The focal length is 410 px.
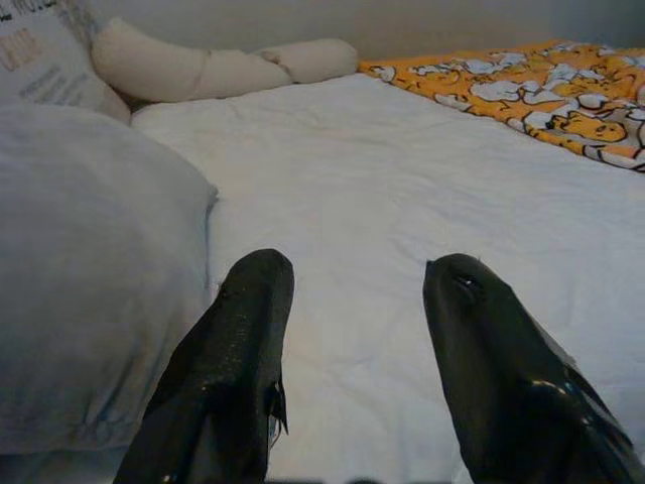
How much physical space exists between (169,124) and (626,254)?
0.896 metres

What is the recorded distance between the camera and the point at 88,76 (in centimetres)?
88.0

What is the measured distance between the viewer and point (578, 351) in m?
0.359

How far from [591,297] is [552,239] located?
99mm

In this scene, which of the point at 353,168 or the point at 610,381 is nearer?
the point at 610,381

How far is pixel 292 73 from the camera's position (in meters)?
1.218

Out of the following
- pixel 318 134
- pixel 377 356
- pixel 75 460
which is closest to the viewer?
pixel 75 460

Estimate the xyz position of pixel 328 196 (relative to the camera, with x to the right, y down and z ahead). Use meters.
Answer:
(0.003, -0.067, 0.599)

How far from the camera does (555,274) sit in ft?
1.411

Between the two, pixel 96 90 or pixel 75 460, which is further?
pixel 96 90

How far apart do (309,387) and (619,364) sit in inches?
10.61

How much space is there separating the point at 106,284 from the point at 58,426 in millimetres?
78

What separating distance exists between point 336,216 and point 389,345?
0.233 m

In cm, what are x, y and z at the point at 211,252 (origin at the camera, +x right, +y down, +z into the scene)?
(-13.5, 1.2, 48.4)

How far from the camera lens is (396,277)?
1.410 feet

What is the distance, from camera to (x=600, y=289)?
0.411m

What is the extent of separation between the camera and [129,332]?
23.6cm

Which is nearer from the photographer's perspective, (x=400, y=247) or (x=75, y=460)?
(x=75, y=460)

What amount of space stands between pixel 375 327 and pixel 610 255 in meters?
0.290

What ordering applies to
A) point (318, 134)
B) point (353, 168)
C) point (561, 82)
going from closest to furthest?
point (353, 168) < point (318, 134) < point (561, 82)

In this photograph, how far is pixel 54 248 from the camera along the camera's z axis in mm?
244

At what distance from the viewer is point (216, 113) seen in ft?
3.282

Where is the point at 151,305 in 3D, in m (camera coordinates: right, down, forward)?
(-0.111, 0.040, 0.261)
